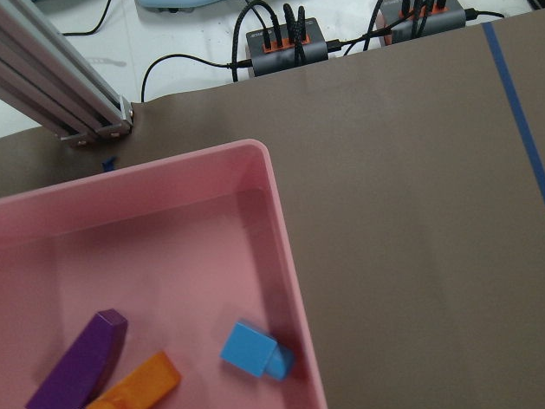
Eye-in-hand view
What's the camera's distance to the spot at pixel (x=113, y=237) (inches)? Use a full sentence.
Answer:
The spot at pixel (x=113, y=237) sits 15.0 in from the camera.
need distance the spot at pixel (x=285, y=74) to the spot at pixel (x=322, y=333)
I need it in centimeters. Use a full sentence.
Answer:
The distance of the spot at pixel (x=285, y=74) from the spot at pixel (x=322, y=333) is about 25.3 cm.
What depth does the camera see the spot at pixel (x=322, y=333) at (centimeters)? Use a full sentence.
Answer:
The spot at pixel (x=322, y=333) lies at roughly 35.6 cm from the camera.
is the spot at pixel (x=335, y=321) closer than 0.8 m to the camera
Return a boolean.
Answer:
True
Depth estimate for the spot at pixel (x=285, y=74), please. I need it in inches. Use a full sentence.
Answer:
Relative to the camera, the spot at pixel (x=285, y=74) sits at a depth of 16.0 in.
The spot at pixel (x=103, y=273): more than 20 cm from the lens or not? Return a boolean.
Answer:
True
